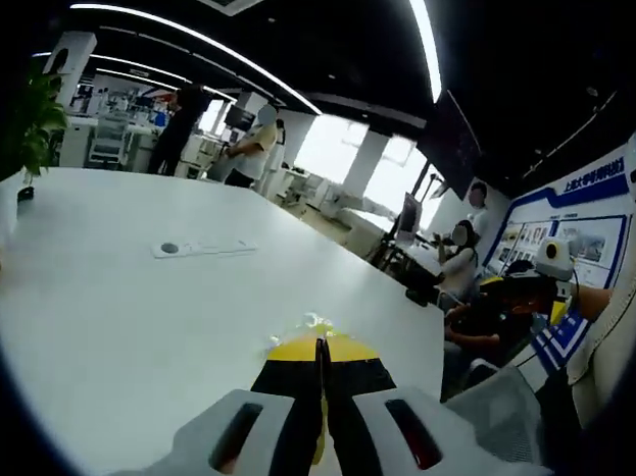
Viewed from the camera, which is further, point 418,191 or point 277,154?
point 277,154

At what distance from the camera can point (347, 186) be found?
5.194 m

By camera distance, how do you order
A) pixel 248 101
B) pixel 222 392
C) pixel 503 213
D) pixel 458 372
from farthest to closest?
pixel 248 101
pixel 503 213
pixel 458 372
pixel 222 392

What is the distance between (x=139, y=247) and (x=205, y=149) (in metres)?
6.254

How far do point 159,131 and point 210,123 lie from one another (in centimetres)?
414.6

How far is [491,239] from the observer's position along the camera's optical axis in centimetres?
350.6

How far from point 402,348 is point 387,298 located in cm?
23.7

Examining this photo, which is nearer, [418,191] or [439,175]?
[418,191]

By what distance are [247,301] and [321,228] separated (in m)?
3.857

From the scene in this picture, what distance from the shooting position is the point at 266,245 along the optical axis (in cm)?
63.4

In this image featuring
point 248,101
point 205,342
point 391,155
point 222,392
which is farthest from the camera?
point 248,101

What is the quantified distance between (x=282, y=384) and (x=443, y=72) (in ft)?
10.031

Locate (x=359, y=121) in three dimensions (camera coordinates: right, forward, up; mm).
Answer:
(1083, 4980, 3029)

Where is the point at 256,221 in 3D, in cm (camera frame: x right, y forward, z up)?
(-22.6, 77.6, 6.0)

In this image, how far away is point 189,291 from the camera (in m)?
0.315

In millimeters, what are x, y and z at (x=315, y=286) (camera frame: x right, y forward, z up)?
(-5, 534, -123)

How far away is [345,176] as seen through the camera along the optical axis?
5.204 meters

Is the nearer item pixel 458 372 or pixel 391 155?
pixel 458 372

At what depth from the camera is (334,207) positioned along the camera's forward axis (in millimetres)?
5130

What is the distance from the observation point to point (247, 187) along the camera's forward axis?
2.229 m

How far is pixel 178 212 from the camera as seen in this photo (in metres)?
0.547

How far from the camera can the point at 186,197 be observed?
67.9 centimetres

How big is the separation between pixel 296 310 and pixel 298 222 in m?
0.641
